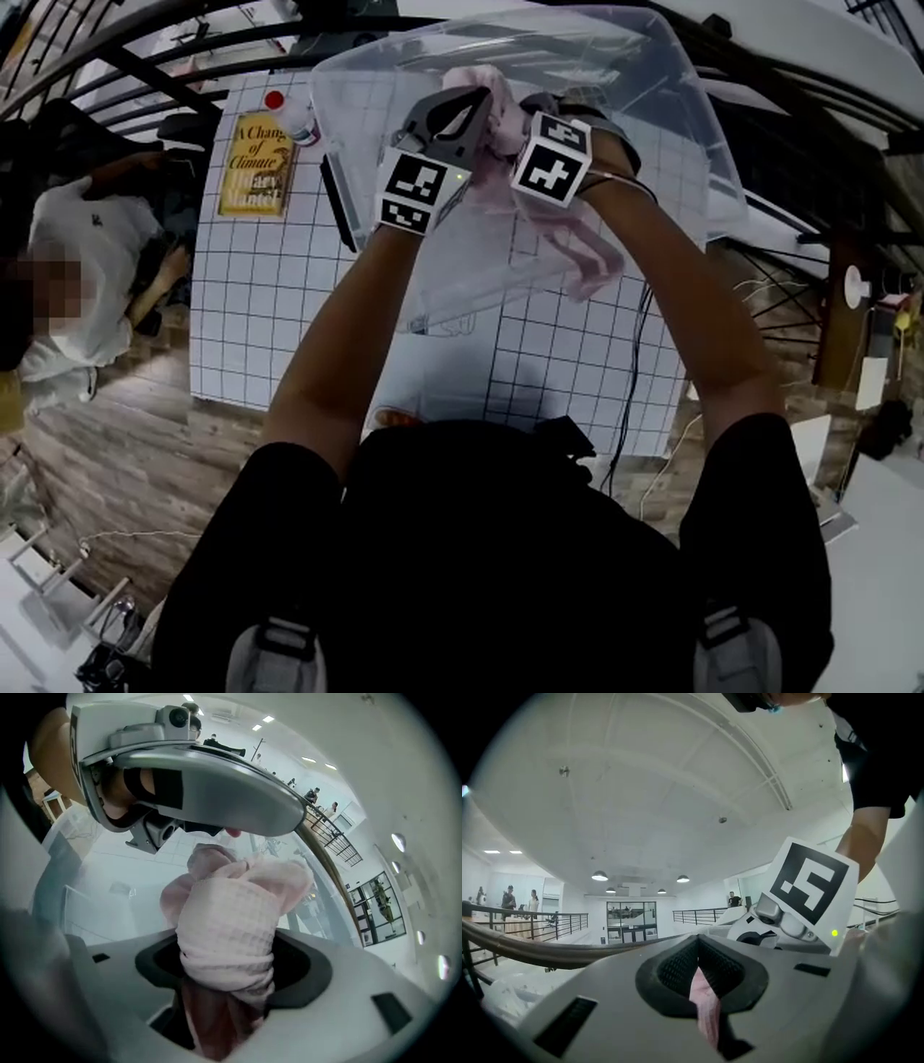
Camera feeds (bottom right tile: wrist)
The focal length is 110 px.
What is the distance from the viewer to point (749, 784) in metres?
1.862

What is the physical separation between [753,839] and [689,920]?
5.095 metres

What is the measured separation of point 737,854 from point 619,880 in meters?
6.043

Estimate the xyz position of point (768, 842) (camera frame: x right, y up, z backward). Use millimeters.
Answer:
(2256, 1148, -2831)

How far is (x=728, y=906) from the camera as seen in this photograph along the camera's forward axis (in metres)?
4.345

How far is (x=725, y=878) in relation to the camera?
13.706 ft

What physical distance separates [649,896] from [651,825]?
4812mm

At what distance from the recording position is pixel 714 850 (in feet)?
14.630

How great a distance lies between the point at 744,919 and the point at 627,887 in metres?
6.384

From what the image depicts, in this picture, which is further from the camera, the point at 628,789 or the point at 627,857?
the point at 627,857

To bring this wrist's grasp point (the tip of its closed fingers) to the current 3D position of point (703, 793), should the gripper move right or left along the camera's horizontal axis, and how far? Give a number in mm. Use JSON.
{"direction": "right", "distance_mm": 202}

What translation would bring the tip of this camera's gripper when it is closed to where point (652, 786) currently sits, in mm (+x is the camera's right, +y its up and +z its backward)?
(-908, 2084, -1743)

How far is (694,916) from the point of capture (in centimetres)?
573.7

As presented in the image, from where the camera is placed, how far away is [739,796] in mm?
2227

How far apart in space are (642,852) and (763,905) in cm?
467.3

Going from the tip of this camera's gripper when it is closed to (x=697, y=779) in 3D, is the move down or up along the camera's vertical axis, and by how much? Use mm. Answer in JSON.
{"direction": "up", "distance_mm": 2159}

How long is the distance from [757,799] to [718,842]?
82.92 inches

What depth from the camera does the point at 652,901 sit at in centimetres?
678.7

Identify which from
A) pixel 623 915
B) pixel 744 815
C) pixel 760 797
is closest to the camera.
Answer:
pixel 760 797

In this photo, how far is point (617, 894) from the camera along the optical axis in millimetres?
5760

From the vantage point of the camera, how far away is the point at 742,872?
3650 mm

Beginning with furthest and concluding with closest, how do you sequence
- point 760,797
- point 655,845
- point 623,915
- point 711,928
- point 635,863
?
point 623,915
point 635,863
point 655,845
point 760,797
point 711,928

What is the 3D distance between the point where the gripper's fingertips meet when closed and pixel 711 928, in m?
0.418

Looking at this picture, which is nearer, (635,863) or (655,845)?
(655,845)

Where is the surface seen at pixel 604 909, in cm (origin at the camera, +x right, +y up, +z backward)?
(-556.8, -183.1, -559.1)

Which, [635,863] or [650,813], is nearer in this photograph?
[650,813]

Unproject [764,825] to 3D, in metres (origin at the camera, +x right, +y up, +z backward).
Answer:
(2.210, 1.718, -2.878)
